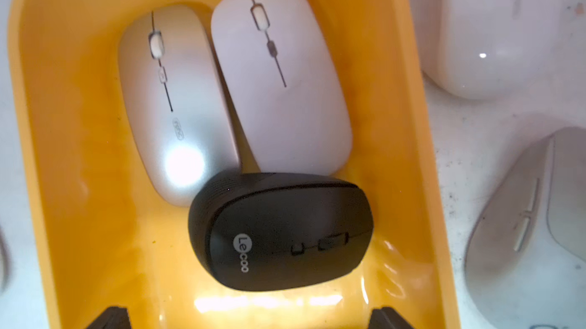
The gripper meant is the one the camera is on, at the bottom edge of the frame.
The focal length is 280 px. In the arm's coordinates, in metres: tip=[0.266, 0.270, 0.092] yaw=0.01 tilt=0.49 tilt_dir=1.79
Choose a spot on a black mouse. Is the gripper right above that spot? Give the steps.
Black mouse: pixel (280, 231)
Where the gripper would land: (269, 272)
Gap right in the image ≈ 0.005 m
Gap up in the image ≈ 0.020 m
Image right, in the arm's axes = (cos(yaw), sin(yaw)) = (cos(0.01), sin(0.01)) = (1.000, 0.010)
Image up, in the arm's axes = (-sin(yaw), cos(yaw)) = (-0.010, 1.000)
Move = gap right × image right + gap up × image up = 0.005 × (1.000, 0.010) + 0.020 × (-0.010, 1.000) = (0.005, 0.020) m
Target = tip + move = (0.266, 0.270) + (0.005, 0.020) = (0.271, 0.290) m
Length of the move = √(0.005² + 0.020²) = 0.021 m
Lined up (within 0.02 m)? 0.021 ≥ 0.02, so no
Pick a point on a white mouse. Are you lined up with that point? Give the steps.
White mouse: pixel (280, 78)
Where the gripper would land: (269, 272)
Gap right in the image ≈ 0.005 m
Gap up in the image ≈ 0.095 m
Image right, in the arm's axes = (cos(yaw), sin(yaw)) = (cos(0.01), sin(0.01)) = (1.000, 0.010)
Image up, in the arm's axes = (-sin(yaw), cos(yaw)) = (-0.010, 1.000)
Move = gap right × image right + gap up × image up = 0.005 × (1.000, 0.010) + 0.095 × (-0.010, 1.000) = (0.004, 0.095) m
Target = tip + move = (0.266, 0.270) + (0.004, 0.095) = (0.270, 0.365) m
Length of the move = √(0.004² + 0.095²) = 0.095 m
Lined up (within 0.02 m)? 0.095 ≥ 0.02, so no
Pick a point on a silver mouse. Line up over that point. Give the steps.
Silver mouse: pixel (170, 99)
Where the gripper would land: (269, 272)
Gap right in the image ≈ -0.055 m
Gap up in the image ≈ 0.084 m
Image right, in the arm's axes = (cos(yaw), sin(yaw)) = (cos(0.01), sin(0.01)) = (1.000, 0.010)
Image up, in the arm's axes = (-sin(yaw), cos(yaw)) = (-0.010, 1.000)
Move = gap right × image right + gap up × image up = -0.055 × (1.000, 0.010) + 0.084 × (-0.010, 1.000) = (-0.056, 0.083) m
Target = tip + move = (0.266, 0.270) + (-0.056, 0.083) = (0.210, 0.353) m
Length of the move = √((-0.056)² + 0.083²) = 0.100 m
Lined up before the move (within 0.02 m)? 0.100 ≥ 0.02, so no
